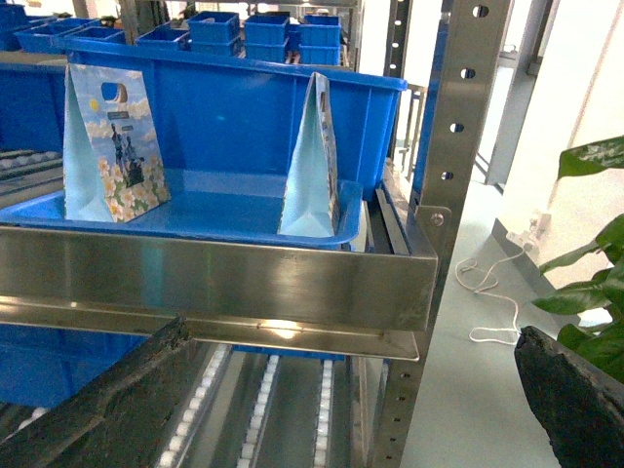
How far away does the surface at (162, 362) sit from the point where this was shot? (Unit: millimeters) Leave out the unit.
81

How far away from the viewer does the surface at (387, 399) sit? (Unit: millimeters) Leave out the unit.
622

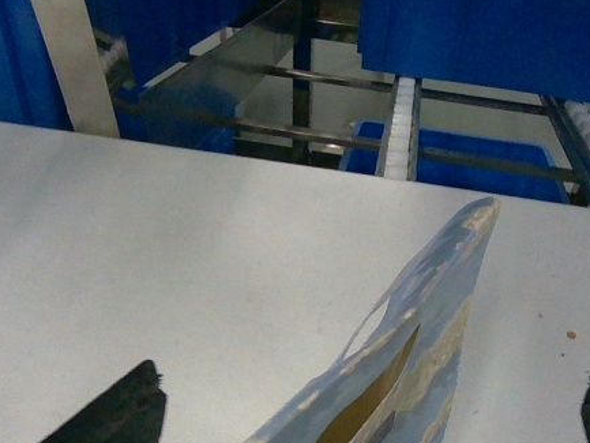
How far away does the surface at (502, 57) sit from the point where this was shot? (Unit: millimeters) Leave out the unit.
700

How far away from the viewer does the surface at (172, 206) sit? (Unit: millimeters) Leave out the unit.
369

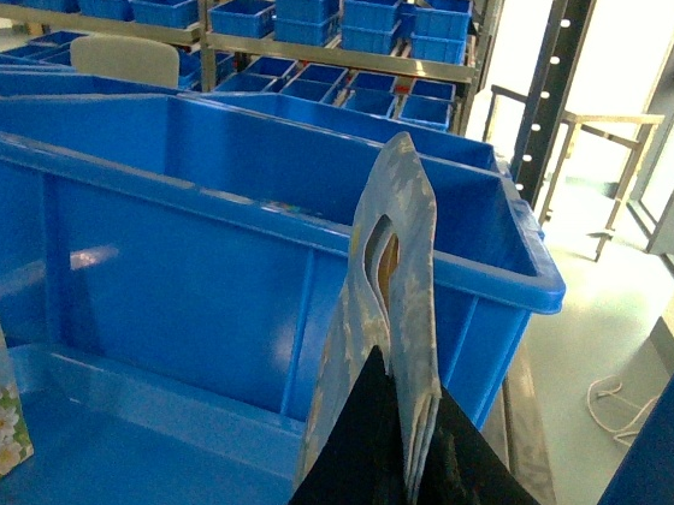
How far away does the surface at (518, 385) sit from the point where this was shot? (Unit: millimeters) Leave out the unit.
463

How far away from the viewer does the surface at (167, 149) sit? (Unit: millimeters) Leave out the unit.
671

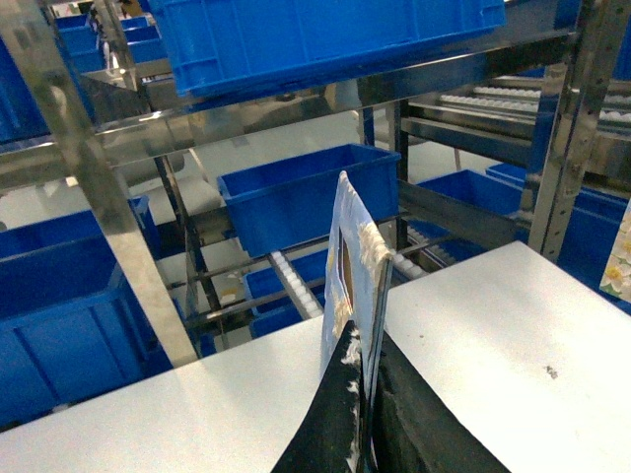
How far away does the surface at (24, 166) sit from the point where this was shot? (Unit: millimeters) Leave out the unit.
400

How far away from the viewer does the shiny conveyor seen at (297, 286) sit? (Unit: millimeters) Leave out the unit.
838

